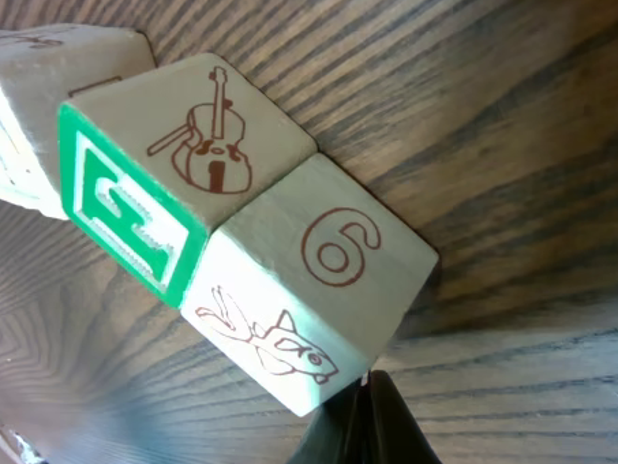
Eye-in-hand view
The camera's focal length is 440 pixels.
What gripper opening do I need for the pale block at pixel (x=315, y=265) (centimeters)?

3.2 centimetres or so.

Quick one: depth of the pale block at pixel (x=315, y=265) (centimeters)?

7.3 centimetres from the camera.

